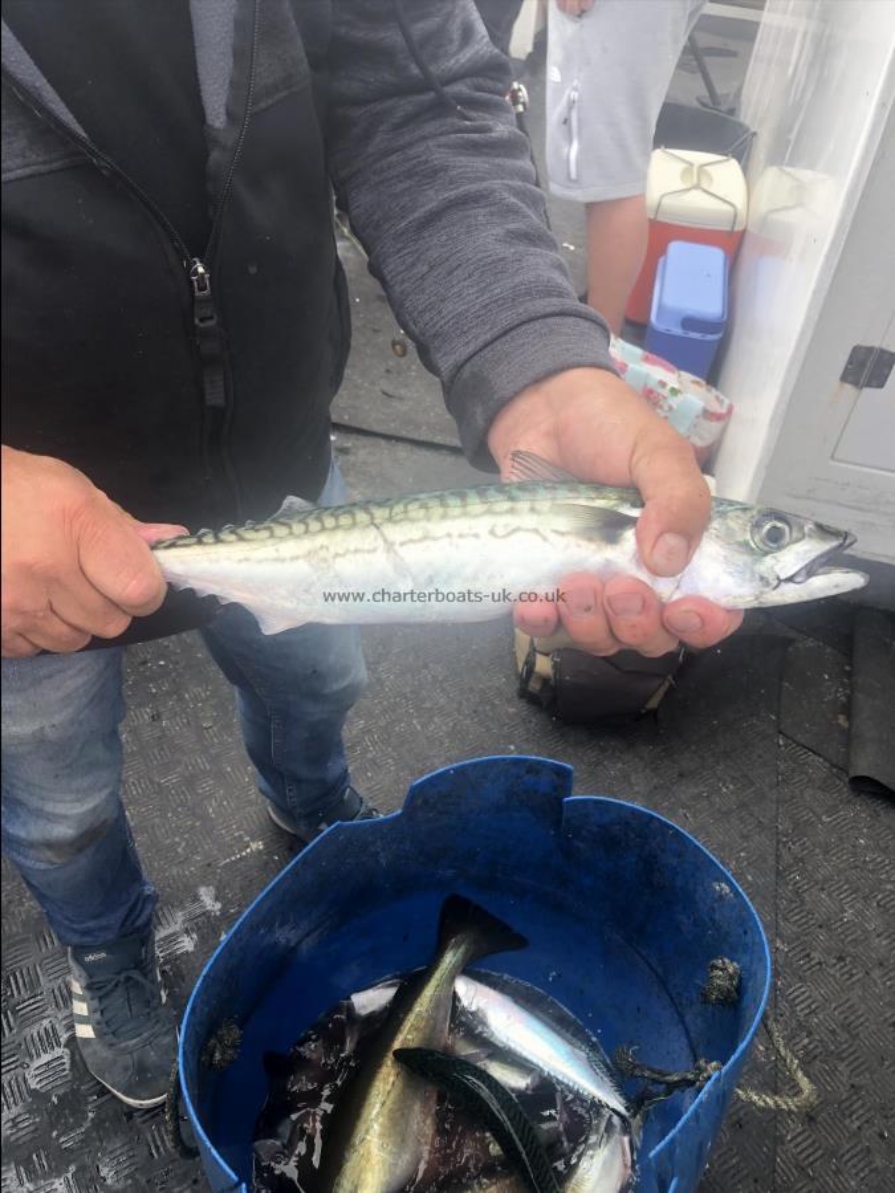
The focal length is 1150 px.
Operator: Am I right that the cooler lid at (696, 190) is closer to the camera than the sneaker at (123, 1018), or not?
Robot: No
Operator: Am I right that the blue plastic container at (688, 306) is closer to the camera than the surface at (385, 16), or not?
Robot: No
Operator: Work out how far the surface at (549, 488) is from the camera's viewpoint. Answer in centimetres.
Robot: That's 125.0 cm.
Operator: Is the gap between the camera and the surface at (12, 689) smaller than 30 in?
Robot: No
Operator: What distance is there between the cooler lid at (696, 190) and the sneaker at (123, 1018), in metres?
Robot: Approximately 2.053 m.
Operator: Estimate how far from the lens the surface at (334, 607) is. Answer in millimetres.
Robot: I'd estimate 1252 mm.
